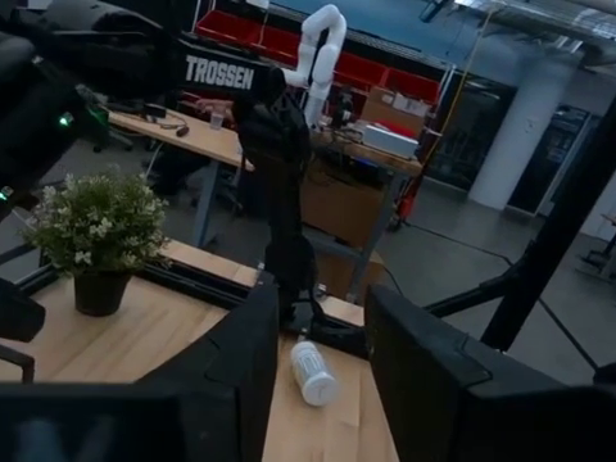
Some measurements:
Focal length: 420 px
Estimate the distance between the camera and the surface at 524,51. [meters]
Answer: 5.48 metres
Depth of the surface at 349,148 minus depth of the surface at 247,315? [meters]
Answer: 2.24 metres
Am I right that the surface at 569,313 is closer to the camera than the surface at 480,117, or not?
Answer: Yes
